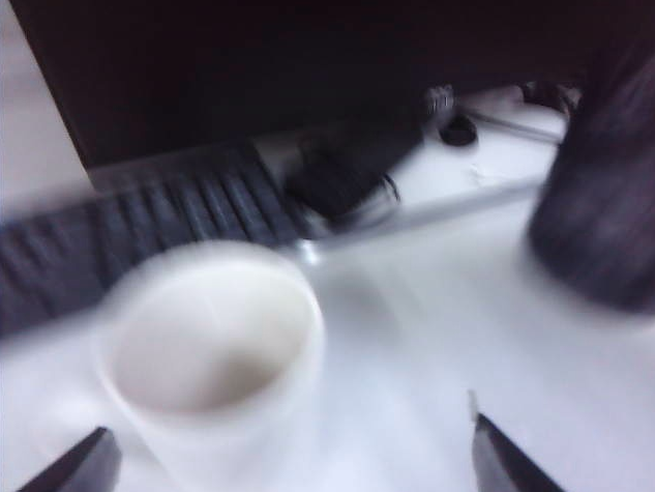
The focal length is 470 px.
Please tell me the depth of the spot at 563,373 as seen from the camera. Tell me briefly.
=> 305 mm, roughly.
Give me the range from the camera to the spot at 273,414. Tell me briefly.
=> Around 164 mm.
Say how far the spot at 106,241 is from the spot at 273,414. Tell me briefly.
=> ~261 mm
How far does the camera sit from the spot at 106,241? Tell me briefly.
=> About 367 mm.
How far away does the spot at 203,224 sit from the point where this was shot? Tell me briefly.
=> Looks like 375 mm.
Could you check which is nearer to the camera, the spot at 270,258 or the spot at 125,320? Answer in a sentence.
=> It's the spot at 125,320.
